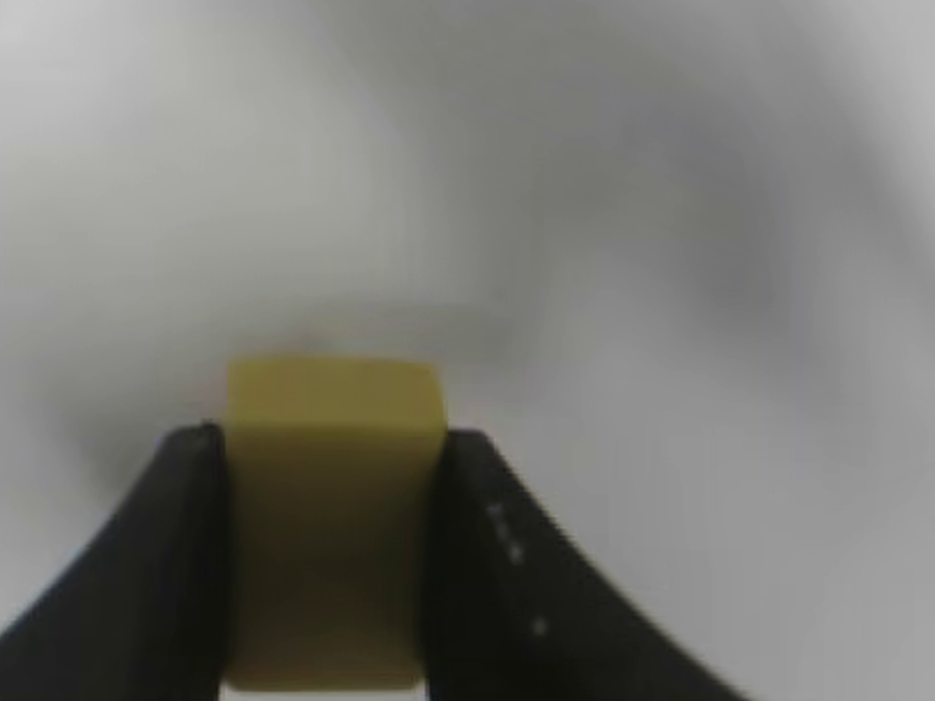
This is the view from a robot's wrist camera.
the yellow eraser width: 17 millimetres
the yellow eraser range from camera: 97 millimetres
the yellow eraser major axis length: 32 millimetres
